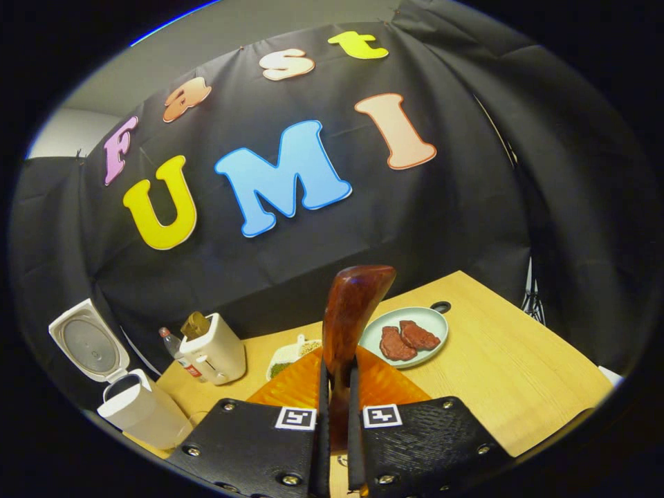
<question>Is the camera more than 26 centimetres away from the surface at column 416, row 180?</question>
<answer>Yep</answer>
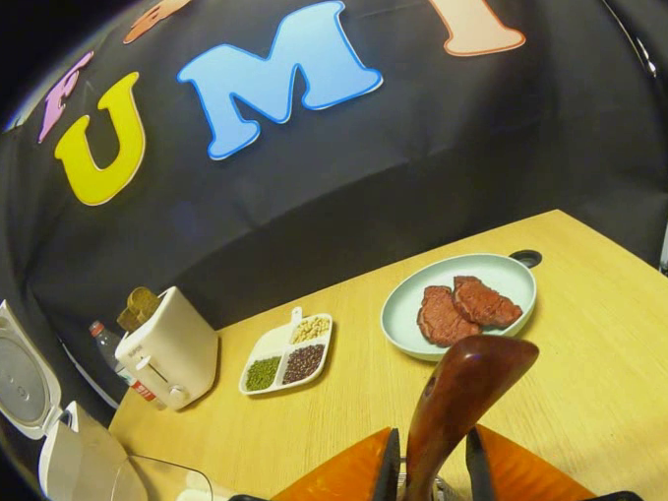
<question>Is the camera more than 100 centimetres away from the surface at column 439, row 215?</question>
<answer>Nope</answer>
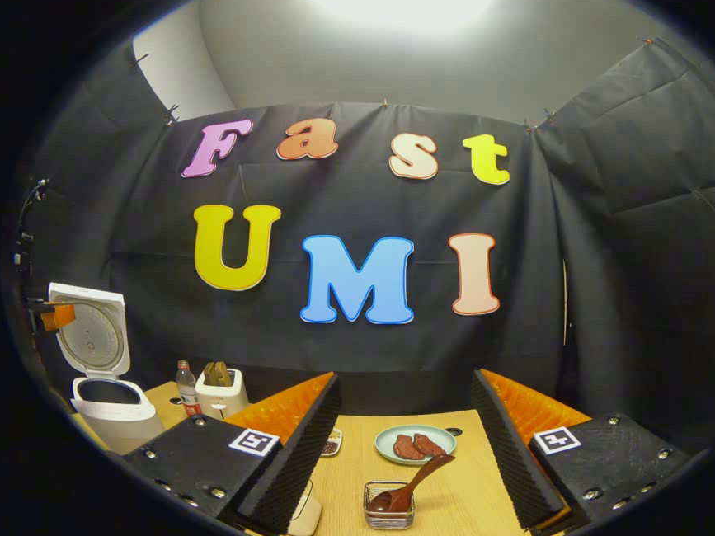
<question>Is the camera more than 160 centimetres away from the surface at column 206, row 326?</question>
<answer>Nope</answer>
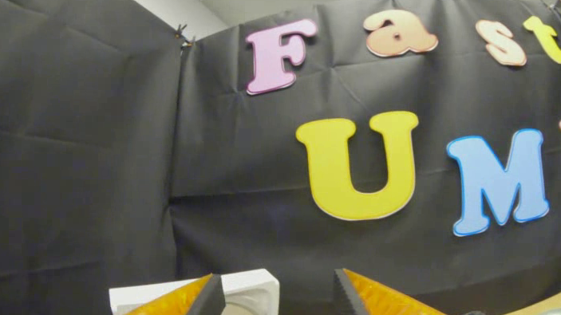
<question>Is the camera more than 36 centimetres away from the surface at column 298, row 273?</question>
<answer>Yep</answer>
